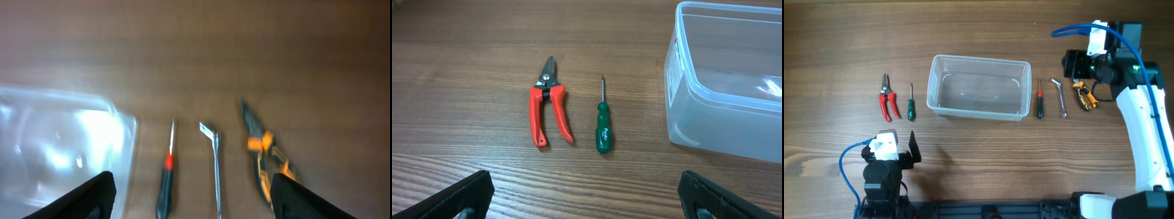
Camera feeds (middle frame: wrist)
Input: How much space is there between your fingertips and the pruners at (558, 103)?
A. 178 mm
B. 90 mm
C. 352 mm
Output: A.
